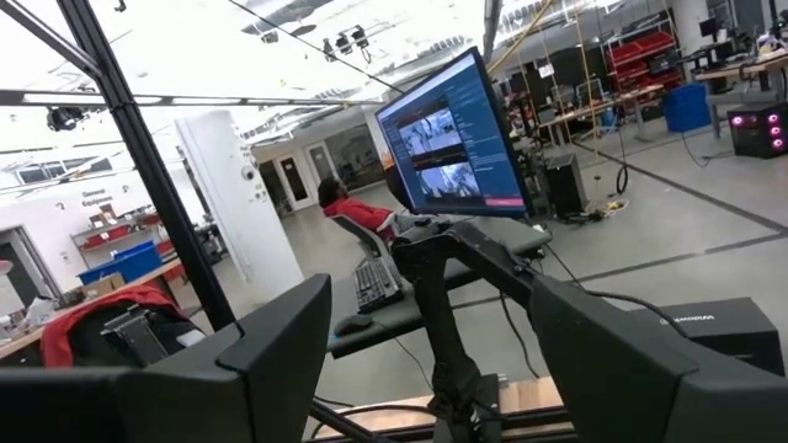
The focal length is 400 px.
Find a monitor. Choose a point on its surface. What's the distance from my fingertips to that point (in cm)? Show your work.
Where the fingertips would meet: at (432, 289), depth ≈ 10.9 cm
Monitor: at (441, 122), depth ≈ 113.9 cm
Ahead = object depth − fingertip depth = 113.9 − 10.9 = 103.0 cm
Right of the fingertips ≈ 12.5 cm
Down from the fingertips ≈ -30.4 cm
Total distance = √(ahead² + right² + down²) = √(103.0² + 12.5² + (-30.4)²) = 108.1 cm
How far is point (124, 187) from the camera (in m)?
5.330
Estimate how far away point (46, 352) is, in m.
1.844
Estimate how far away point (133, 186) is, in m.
5.378
